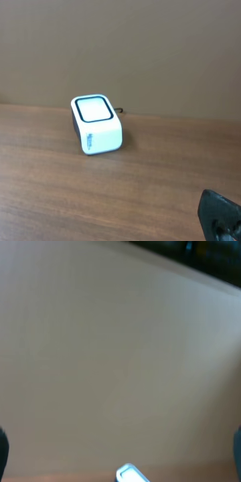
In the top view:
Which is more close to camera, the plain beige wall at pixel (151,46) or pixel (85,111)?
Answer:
pixel (85,111)
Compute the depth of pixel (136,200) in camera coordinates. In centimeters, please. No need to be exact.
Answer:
35
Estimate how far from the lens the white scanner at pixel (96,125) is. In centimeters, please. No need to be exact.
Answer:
44
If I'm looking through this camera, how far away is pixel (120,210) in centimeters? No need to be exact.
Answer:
33
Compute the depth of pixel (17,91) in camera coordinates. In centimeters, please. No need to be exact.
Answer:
68
